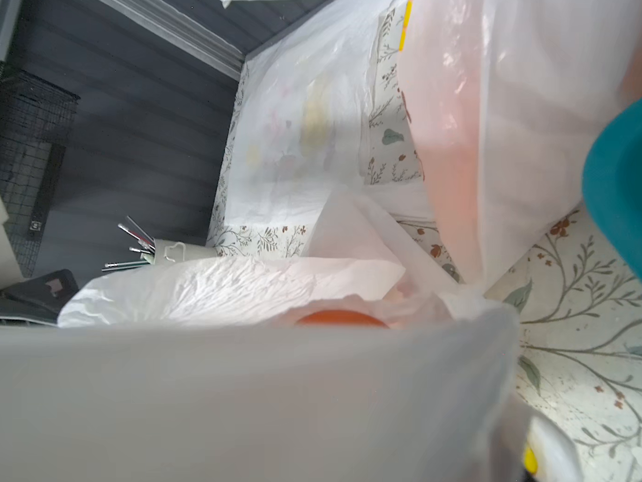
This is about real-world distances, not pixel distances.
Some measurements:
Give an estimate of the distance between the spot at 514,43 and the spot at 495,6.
1.6 cm.
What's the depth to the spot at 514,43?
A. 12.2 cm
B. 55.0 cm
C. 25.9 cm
A
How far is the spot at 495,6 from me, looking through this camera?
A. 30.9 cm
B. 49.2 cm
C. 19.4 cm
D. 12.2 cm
D
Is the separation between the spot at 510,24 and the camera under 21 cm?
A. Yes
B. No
A
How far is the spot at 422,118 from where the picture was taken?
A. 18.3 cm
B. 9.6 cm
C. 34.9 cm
A
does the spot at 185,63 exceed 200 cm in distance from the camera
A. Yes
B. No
B
